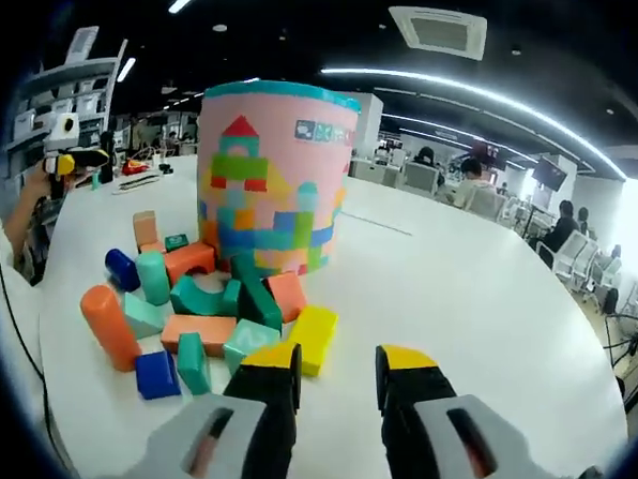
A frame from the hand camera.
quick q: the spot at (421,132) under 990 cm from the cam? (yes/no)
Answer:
yes
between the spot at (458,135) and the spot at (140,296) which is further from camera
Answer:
the spot at (458,135)
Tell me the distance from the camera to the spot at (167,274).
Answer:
about 18.5 cm
